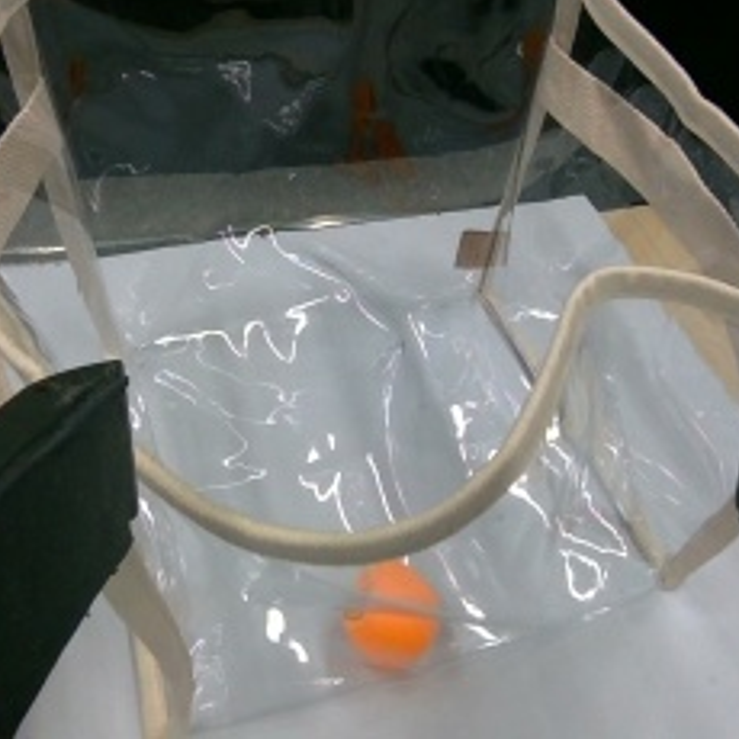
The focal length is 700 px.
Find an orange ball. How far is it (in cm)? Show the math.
Location: (390, 624)
Opposite edges: (345, 616), (438, 616)
Span in pixels = 438 - 345 = 93 px
Physical span ~ 4.1 cm
Depth = focal length * physical span / span in pixels = 700 * 4.1 / 93 = 30.9 cm
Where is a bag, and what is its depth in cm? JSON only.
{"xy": [451, 284], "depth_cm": 44.1}
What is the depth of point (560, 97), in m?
0.299
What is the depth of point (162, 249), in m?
0.429
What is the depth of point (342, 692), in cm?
29.0
